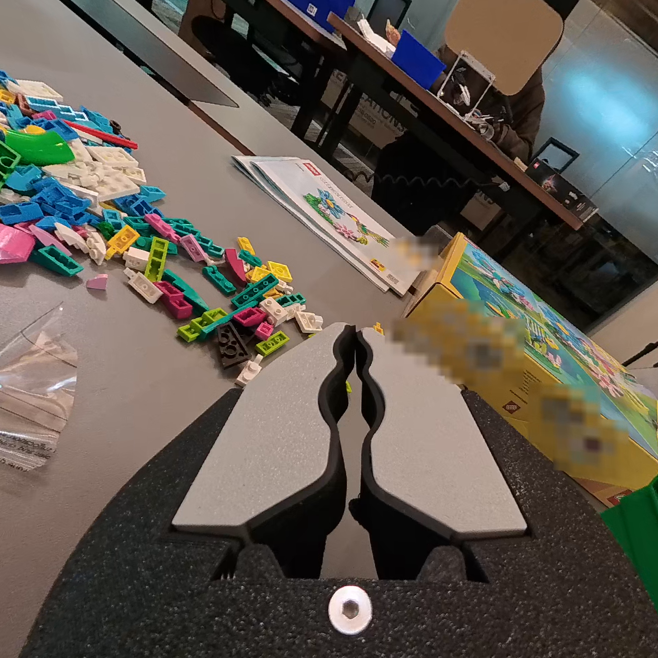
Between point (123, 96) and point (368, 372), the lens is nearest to point (368, 372).
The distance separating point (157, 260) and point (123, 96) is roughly 22.9 cm.
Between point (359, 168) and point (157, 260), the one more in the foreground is point (157, 260).
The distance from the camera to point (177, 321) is 20.0 cm.
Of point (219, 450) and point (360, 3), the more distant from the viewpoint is point (360, 3).
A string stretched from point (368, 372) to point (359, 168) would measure 367.3 cm.
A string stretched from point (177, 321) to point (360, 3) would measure 419.7 cm.
